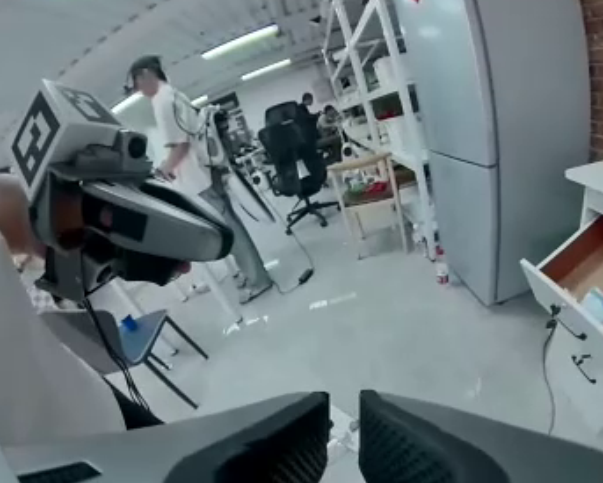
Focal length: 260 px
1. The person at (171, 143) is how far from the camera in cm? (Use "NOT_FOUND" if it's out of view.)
173.8 centimeters
